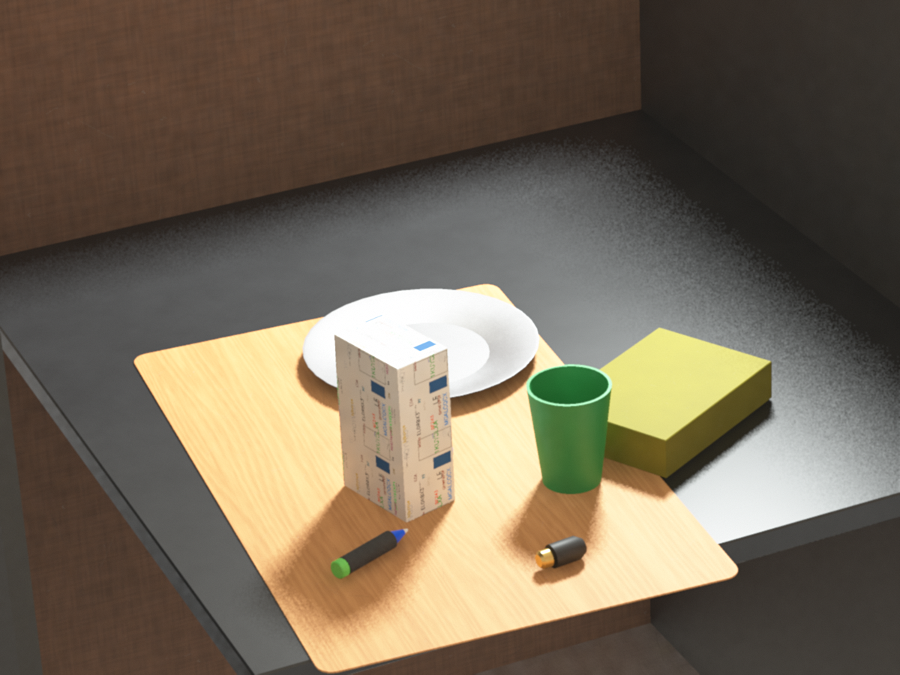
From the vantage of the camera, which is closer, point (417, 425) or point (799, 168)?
point (417, 425)

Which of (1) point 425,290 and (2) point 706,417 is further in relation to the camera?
(1) point 425,290

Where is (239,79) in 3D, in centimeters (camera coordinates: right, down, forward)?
(-24.1, -29.6, 370.4)

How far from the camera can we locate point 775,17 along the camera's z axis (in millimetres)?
3571

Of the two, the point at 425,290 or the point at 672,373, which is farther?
the point at 425,290

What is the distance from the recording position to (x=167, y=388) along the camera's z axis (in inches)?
132.68

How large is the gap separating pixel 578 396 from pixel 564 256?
0.47 meters

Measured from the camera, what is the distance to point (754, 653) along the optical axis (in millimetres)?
4014

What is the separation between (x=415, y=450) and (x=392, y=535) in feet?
0.28

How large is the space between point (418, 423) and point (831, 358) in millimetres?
523

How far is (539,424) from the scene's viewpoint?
311.3 centimetres

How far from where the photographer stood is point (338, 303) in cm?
352.9

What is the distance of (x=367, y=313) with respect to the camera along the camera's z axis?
3474 millimetres

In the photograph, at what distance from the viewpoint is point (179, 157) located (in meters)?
3.71

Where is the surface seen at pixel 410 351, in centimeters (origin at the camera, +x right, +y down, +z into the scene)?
(-3.7, 1.3, 306.0)

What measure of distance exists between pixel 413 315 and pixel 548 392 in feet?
1.16

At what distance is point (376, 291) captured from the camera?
355.0 cm

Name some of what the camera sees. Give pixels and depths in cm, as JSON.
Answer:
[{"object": "box", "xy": [394, 417], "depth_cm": 306.2}, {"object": "marker", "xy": [366, 553], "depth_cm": 303.6}]
